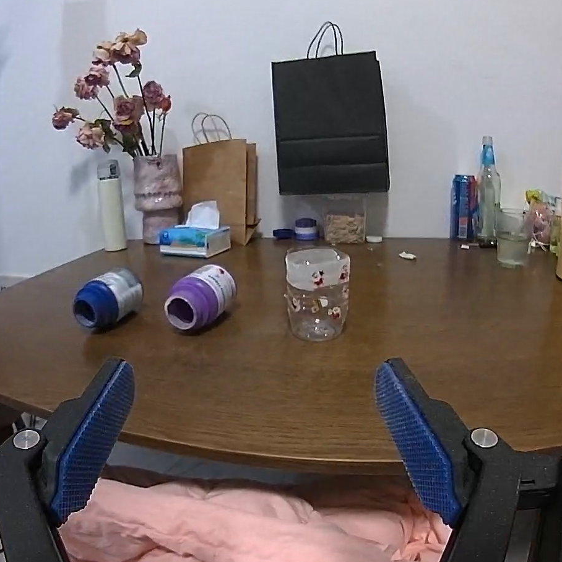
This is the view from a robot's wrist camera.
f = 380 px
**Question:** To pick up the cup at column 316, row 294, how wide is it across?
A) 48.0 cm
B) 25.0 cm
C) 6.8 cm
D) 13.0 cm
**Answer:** C

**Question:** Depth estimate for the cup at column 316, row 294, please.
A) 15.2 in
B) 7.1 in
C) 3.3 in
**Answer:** A

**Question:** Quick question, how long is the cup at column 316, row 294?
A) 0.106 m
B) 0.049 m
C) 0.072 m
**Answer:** A

